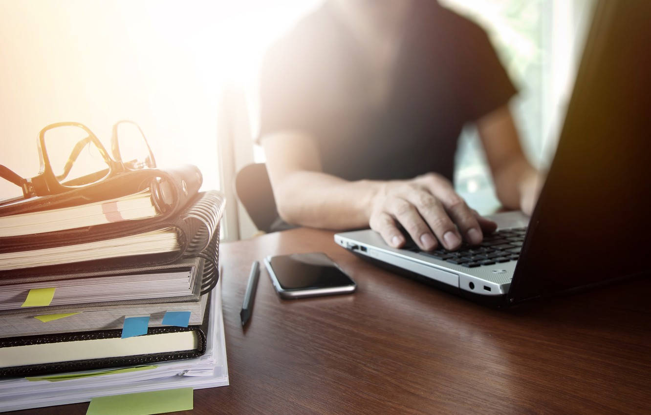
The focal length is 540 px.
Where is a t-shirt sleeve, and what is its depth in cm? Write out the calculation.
Pixel: (484, 75)
Opposite edges: (473, 23), (488, 112)
Size in the image = √((488 - 473)² + (112 - 23)²) = 90 px
Actual size ≈ 21.7 cm
Depth = focal length × actual size / size in the image = 540 × 21.7 / 90 = 130.2 cm
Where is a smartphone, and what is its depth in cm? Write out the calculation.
Pixel: (307, 276)
Opposite edges: (267, 270), (356, 285)
Size in the image = √((356 - 267)² + (285 - 270)²) = 90 px
Actual size ≈ 8.6 cm
Depth = focal length × actual size / size in the image = 540 × 8.6 / 90 = 51.6 cm
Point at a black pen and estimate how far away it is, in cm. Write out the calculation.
Pixel: (250, 293)
Opposite edges: (243, 326), (256, 260)
Size in the image = √((256 - 243)² + (326 - 260)²) = 67 px
Actual size ≈ 5.9 cm
Depth = focal length × actual size / size in the image = 540 × 5.9 / 67 = 47.6 cm
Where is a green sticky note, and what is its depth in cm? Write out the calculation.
Pixel: (87, 375)
Opposite edges: (26, 379), (156, 367)
Size in the image = √((156 - 26)² + (379 - 367)²) = 131 px
Actual size ≈ 7.8 cm
Depth = focal length × actual size / size in the image = 540 × 7.8 / 131 = 32.2 cm
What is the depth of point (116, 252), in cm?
33.0
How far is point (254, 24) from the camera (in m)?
1.609
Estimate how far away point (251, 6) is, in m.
1.638
